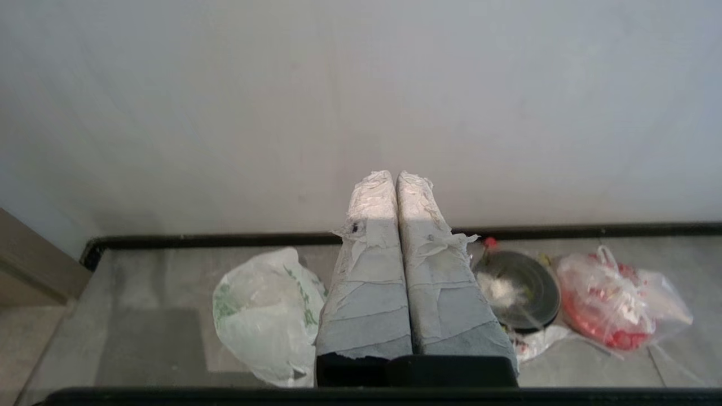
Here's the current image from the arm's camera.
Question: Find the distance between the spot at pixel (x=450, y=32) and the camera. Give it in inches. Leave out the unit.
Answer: 19

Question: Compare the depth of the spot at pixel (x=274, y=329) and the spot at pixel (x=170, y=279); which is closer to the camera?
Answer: spot at pixel (x=274, y=329)

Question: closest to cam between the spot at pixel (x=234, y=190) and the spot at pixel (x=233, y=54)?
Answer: spot at pixel (x=233, y=54)

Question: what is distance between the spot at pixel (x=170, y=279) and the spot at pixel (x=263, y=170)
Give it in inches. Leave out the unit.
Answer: 15

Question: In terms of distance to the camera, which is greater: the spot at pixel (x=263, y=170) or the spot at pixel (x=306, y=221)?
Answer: spot at pixel (x=306, y=221)

